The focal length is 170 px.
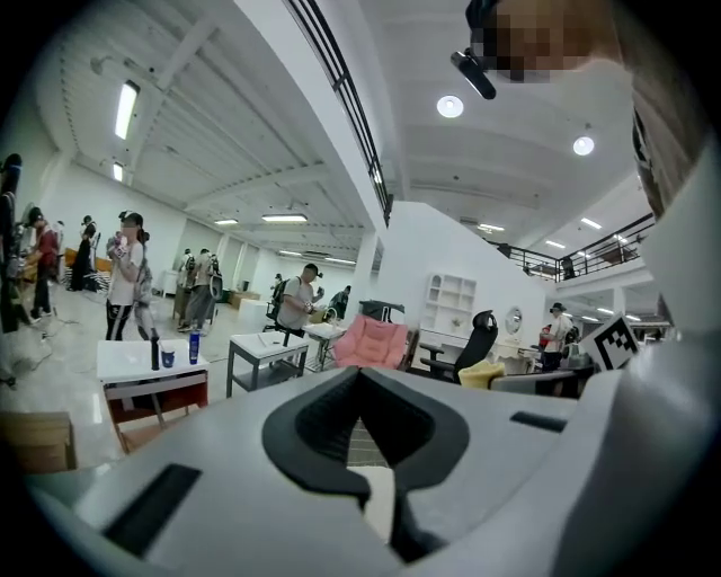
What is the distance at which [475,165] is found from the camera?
4.243 meters

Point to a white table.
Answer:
(135, 364)

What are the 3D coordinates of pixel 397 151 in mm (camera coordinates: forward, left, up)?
(3803, -1047, 3519)

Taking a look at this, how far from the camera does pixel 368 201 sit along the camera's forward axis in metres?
2.487

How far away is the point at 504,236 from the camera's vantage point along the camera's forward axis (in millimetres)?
6017

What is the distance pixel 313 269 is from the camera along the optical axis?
8.068ft

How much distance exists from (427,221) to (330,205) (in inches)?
91.70

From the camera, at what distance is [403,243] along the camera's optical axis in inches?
151.99

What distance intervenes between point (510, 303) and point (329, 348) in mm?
3757

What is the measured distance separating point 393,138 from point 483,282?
4030 millimetres

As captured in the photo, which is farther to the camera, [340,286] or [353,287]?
[340,286]

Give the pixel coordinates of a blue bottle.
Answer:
[193,345]

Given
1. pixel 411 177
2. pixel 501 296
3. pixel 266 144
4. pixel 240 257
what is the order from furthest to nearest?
pixel 411 177 > pixel 240 257 > pixel 501 296 > pixel 266 144

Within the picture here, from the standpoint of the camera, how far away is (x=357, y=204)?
236.1cm

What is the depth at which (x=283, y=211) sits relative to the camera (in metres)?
3.528

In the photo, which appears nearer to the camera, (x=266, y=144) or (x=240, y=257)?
(x=266, y=144)

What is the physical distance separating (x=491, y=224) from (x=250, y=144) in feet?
28.376

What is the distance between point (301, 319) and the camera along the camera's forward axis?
7.436 ft

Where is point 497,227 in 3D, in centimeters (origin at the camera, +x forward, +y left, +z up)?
(602.3, -616.6, 245.0)
